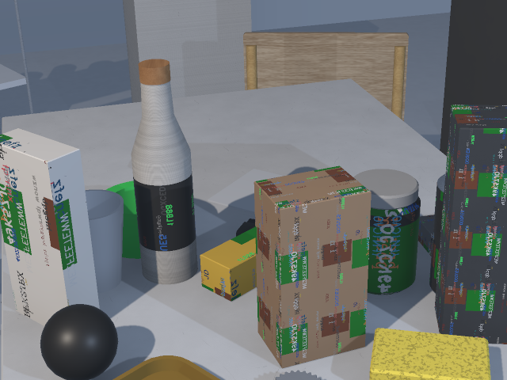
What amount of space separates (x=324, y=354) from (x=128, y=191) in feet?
1.13

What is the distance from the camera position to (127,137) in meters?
1.26

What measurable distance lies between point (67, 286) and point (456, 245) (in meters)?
0.35

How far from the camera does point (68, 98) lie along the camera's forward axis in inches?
170.10

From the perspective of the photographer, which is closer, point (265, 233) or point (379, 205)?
point (265, 233)

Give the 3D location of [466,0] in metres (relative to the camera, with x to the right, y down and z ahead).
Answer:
(0.365, -0.325, 1.435)

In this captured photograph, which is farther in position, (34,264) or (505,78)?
(505,78)

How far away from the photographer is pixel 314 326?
0.74m

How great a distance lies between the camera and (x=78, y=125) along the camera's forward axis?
1307 millimetres

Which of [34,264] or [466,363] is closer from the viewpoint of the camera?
[466,363]

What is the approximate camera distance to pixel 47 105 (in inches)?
166.50

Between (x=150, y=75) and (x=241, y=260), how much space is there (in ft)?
0.67

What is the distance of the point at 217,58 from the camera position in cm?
279.1

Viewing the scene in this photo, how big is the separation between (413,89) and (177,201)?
11.884 feet

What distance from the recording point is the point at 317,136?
1.24 metres

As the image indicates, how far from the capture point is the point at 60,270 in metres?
0.76

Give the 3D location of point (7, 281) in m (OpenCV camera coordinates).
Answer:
(-0.262, 0.097, 0.892)
